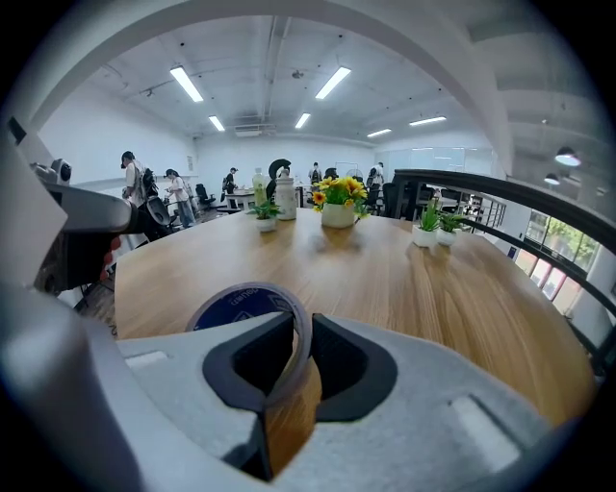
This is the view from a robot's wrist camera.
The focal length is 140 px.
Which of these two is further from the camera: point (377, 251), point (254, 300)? Point (377, 251).
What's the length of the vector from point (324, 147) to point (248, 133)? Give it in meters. 2.80 meters.
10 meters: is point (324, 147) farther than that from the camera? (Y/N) N.
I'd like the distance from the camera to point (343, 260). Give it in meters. 0.29 meters.
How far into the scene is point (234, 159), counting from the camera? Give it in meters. 4.57 meters.
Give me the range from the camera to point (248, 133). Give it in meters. 4.20 meters.
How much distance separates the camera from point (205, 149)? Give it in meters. 4.26 meters.
